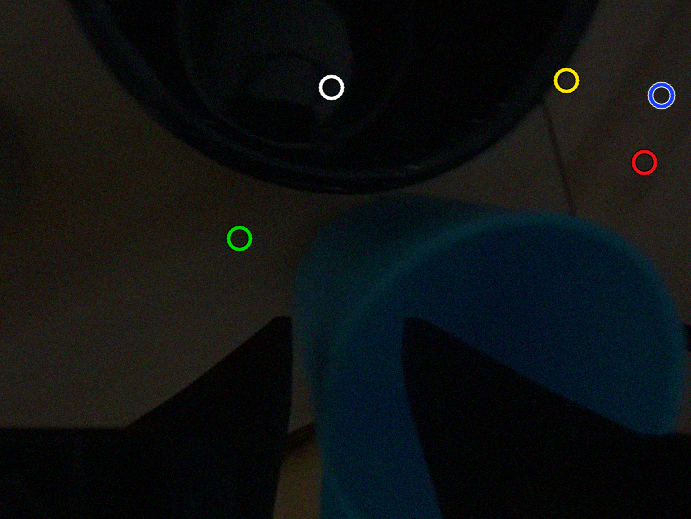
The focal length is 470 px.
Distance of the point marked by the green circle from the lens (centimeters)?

17

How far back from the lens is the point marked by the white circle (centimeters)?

17

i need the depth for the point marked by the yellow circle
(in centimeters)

23

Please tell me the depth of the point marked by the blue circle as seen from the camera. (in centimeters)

24

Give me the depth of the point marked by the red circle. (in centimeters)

25

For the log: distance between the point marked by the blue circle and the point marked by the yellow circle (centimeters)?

5

